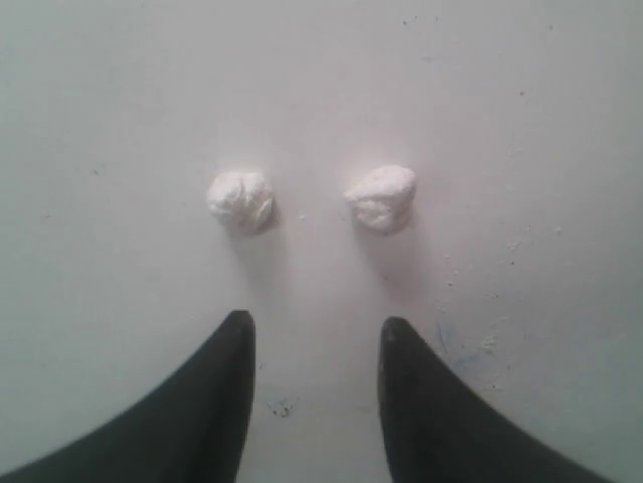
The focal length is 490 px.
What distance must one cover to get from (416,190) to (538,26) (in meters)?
0.064

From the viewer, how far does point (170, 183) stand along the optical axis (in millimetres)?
162

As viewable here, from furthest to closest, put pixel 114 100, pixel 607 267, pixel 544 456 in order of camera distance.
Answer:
1. pixel 607 267
2. pixel 114 100
3. pixel 544 456

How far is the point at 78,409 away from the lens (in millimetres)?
177

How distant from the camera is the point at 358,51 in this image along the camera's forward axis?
15.7cm

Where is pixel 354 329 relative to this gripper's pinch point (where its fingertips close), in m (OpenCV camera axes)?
(0.013, 0.007, 0.057)

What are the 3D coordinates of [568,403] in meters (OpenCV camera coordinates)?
(0.094, 0.069, 0.189)

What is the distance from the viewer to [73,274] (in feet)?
0.546

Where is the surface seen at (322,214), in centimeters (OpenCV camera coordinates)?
(0.1, -0.2, 16.8)

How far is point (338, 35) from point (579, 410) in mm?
163

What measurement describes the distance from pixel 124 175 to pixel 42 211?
2.9cm

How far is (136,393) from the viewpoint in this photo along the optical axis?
6.97 inches

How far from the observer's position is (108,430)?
0.227ft

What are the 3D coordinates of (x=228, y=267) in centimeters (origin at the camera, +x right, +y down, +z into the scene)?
(-3.1, 1.6, 17.0)

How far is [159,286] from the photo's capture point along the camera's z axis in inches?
6.67

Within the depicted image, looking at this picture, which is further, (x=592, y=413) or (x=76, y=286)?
(x=592, y=413)

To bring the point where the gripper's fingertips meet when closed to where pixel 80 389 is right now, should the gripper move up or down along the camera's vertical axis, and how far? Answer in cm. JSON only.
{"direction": "down", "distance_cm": 2.8}

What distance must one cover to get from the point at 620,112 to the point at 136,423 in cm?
17.1

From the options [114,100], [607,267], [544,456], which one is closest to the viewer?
[544,456]

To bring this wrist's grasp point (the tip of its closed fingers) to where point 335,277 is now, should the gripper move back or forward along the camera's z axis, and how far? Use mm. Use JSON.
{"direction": "forward", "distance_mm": 53}

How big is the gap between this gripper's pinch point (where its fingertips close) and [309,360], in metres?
0.062

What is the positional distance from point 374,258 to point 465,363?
5.4 cm

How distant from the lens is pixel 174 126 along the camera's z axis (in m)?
0.159

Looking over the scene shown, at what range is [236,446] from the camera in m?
0.100

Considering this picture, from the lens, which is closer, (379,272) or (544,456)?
(544,456)

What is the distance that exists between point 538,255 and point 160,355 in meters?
0.137

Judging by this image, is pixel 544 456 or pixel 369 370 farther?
pixel 369 370
